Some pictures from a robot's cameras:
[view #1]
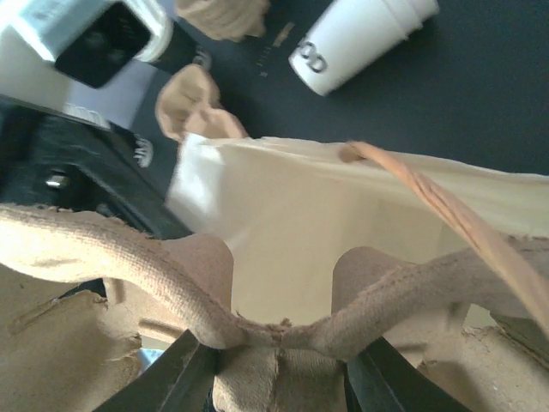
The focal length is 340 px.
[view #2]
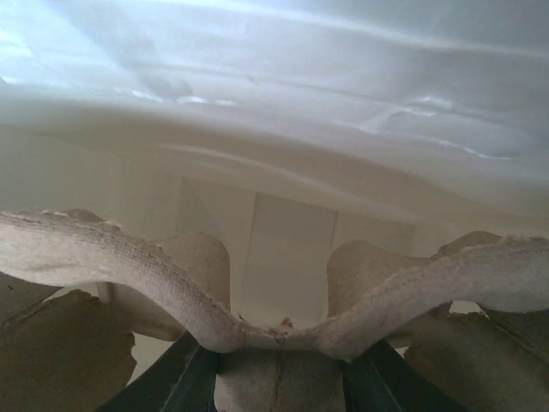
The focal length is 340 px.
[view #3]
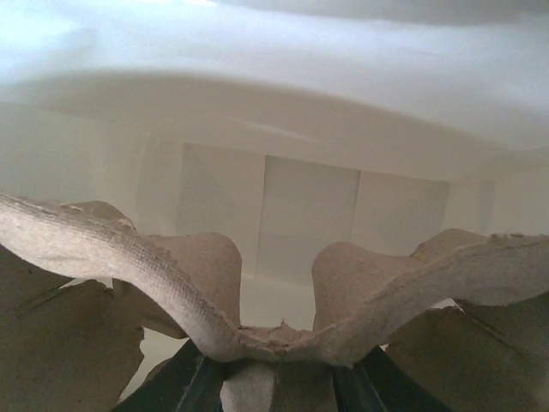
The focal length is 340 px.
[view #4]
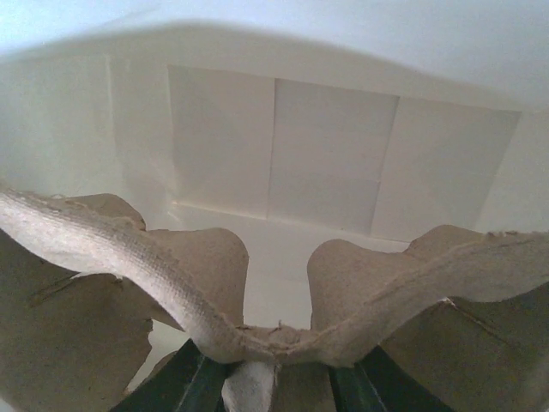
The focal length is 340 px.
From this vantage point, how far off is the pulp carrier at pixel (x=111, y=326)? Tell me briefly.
11.4 cm.

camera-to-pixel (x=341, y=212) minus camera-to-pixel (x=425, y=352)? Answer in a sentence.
It's 12.5 cm deeper.

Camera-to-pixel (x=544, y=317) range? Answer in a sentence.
The camera is 8.6 cm from pixel (x=544, y=317).

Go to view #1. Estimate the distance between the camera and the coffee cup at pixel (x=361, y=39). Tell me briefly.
About 35.2 cm.

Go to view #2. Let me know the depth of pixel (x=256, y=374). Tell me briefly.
Approximately 7.6 cm.

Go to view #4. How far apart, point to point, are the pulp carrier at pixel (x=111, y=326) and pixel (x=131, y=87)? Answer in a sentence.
That's roughly 16.7 cm.

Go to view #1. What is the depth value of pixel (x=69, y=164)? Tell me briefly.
Maybe 14.4 cm.

